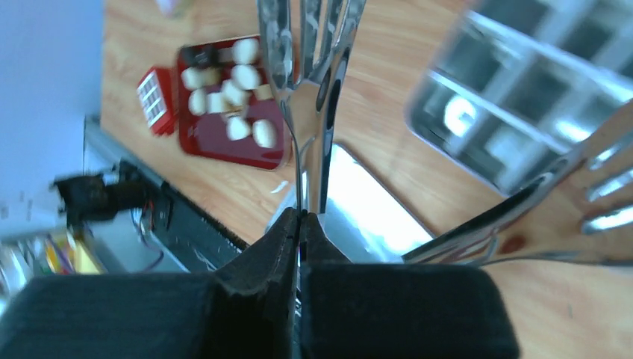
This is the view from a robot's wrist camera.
(1) Would you say the surface at (36,182) is behind the surface at (241,189), depth-wise, from the camera's view?
A. Yes
B. No
Solution: A. Yes
(2) How much farther from the viewer is the surface at (57,203) than the surface at (502,62)?
A. 46 cm
B. 28 cm
Solution: B. 28 cm
(3) Which sits further from the lens, the surface at (118,176) or the surface at (515,259)?
A. the surface at (515,259)
B. the surface at (118,176)
Solution: B. the surface at (118,176)
(4) how about the surface at (144,54), is it farther than 91 cm from the camera
A. Yes
B. No
Solution: B. No
(5) How much is the distance from the surface at (241,189) to the surface at (57,203)?
A. 55 cm
B. 31 cm
Solution: B. 31 cm
(6) Estimate how far the surface at (515,259) lies from the surface at (144,54) in the physical scene.
A. 99 cm
B. 65 cm
Solution: B. 65 cm
